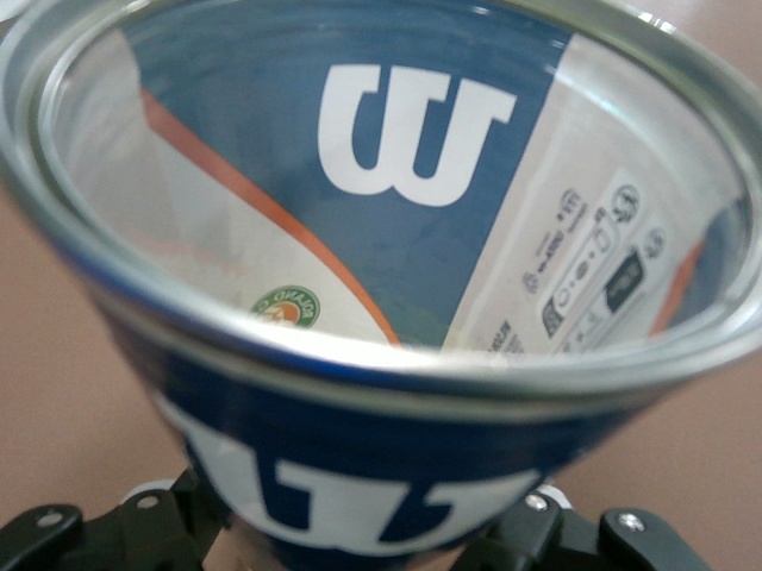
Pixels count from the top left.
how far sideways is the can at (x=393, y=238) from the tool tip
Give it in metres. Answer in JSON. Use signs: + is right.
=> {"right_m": 0.014}
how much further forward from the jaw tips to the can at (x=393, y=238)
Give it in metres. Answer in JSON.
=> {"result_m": 0.017}
